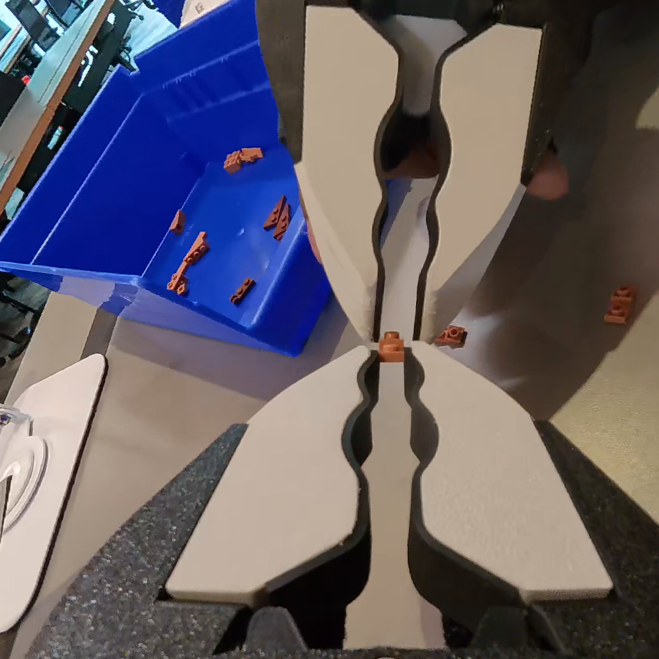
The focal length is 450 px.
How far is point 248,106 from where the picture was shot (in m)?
0.407

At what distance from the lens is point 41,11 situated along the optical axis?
17.263ft

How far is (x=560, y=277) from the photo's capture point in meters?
0.195

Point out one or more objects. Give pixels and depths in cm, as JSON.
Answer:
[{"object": "blue bin", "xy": [147, 207], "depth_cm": 48.0}, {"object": "small studded brick", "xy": [391, 348], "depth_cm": 13.3}]

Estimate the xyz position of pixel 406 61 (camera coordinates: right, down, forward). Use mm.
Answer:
(28, -85, 155)

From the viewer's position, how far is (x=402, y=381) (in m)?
0.223

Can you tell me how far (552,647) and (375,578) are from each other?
14.5 cm

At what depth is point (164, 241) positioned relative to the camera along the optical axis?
48.8 cm

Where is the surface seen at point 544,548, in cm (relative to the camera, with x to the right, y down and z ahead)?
(3.4, 3.4, 6.1)

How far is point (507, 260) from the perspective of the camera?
0.717ft

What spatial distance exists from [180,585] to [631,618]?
0.063 meters

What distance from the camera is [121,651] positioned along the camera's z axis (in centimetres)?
5.6

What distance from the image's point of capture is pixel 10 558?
36.5 centimetres
